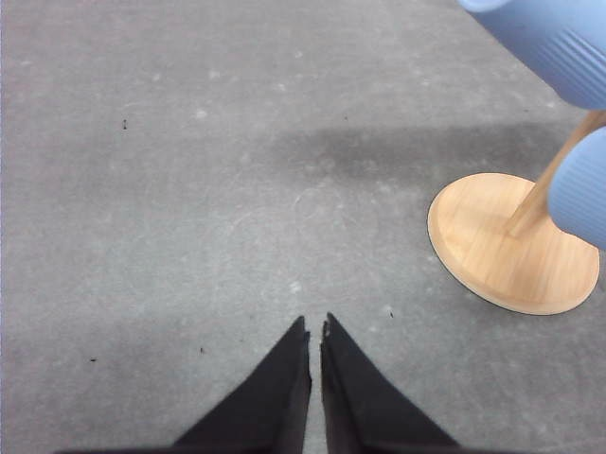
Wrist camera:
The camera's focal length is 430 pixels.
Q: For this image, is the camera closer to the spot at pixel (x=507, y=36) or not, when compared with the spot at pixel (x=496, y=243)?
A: Yes.
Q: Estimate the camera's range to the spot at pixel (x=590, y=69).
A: 21.2 centimetres.
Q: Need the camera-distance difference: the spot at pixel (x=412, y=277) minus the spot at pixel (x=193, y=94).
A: -12.3 centimetres.
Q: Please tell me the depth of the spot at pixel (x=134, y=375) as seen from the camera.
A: 29.9 centimetres.
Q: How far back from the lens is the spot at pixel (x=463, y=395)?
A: 31.3 centimetres.
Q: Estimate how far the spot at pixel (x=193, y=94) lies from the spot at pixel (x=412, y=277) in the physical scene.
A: 32.2 centimetres.
